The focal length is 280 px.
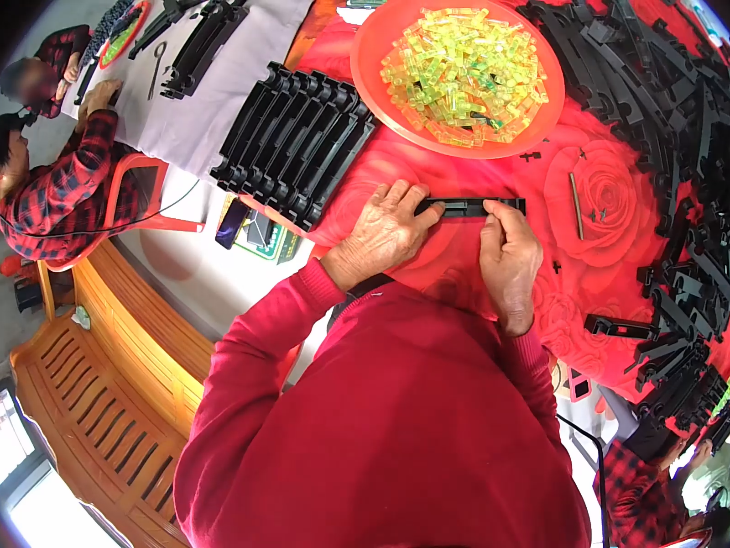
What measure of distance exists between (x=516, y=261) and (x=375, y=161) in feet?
0.707

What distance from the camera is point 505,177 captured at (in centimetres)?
31.4

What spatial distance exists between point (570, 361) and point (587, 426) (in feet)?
3.389

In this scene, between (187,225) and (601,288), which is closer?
(601,288)

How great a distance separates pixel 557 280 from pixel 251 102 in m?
0.514

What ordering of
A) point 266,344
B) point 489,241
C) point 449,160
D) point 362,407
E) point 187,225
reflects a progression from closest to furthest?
point 362,407 < point 489,241 < point 266,344 < point 449,160 < point 187,225

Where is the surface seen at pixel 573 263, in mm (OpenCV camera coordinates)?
(309, -18, 334)

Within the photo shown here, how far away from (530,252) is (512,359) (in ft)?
0.419

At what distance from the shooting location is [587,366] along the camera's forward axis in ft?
1.190

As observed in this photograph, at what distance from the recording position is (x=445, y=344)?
284 millimetres

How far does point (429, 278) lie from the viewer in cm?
37.1

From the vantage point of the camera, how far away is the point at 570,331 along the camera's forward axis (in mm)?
359

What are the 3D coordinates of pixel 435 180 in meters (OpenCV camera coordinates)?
(0.090, -0.121, 0.341)

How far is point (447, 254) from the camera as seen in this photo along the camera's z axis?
1.178 ft

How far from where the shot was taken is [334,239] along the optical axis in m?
0.377

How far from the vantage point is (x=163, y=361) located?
838 millimetres

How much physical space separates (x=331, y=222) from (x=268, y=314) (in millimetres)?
149

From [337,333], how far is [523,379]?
0.261m

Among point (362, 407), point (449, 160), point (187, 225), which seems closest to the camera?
point (362, 407)

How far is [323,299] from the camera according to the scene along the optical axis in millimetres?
315

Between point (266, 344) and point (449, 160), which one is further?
point (449, 160)

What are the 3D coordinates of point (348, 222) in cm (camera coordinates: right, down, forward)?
(-2.3, -6.9, 37.1)

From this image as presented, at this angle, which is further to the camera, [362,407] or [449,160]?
[449,160]
